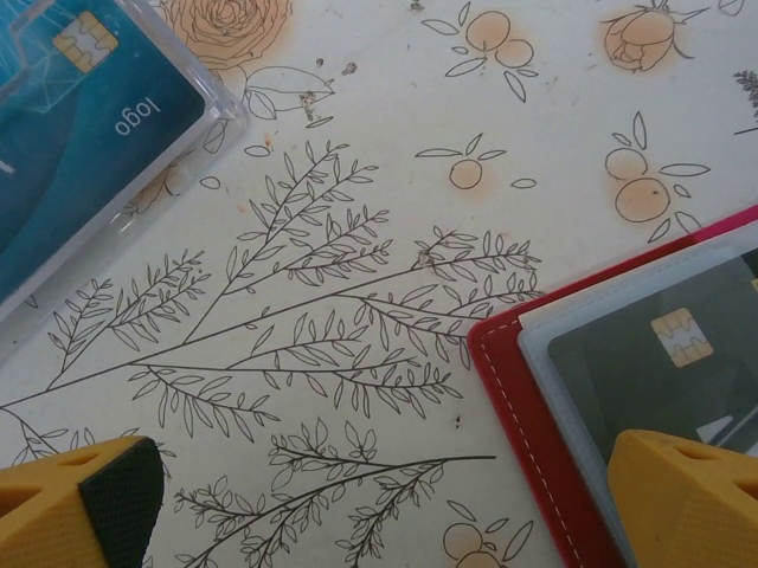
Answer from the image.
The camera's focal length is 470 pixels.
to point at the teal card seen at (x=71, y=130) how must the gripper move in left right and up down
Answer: The move is 7.5 centimetres to the left and 5.7 centimetres up.
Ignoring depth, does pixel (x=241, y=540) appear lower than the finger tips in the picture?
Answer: Yes.
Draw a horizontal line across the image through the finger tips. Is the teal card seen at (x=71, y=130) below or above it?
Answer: The teal card seen at (x=71, y=130) appears above the finger tips in the image.
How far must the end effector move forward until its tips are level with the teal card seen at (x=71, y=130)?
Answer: Roughly 4.6 centimetres.
